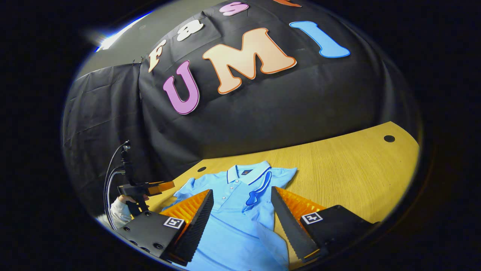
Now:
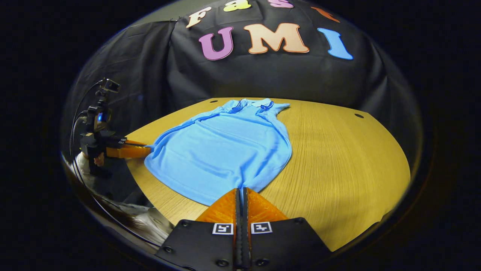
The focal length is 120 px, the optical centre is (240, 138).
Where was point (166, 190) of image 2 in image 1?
out of view
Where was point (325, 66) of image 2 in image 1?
[326, 78]
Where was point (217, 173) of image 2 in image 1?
out of view
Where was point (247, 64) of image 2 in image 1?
[225, 110]
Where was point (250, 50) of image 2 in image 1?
[220, 90]
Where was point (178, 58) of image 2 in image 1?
[153, 115]
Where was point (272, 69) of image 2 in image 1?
[258, 110]
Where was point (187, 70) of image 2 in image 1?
[165, 131]
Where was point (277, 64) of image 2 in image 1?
[262, 99]
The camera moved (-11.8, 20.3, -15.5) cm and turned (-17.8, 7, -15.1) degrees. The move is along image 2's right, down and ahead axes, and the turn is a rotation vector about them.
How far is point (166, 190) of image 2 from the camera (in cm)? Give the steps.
In image 1: out of view, so can't triangulate
Estimated depth ≈ 16.3 cm
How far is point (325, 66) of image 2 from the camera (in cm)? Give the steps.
In image 1: (326, 78)
Lens distortion: too large to triangulate
Estimated depth ≈ 42.7 cm
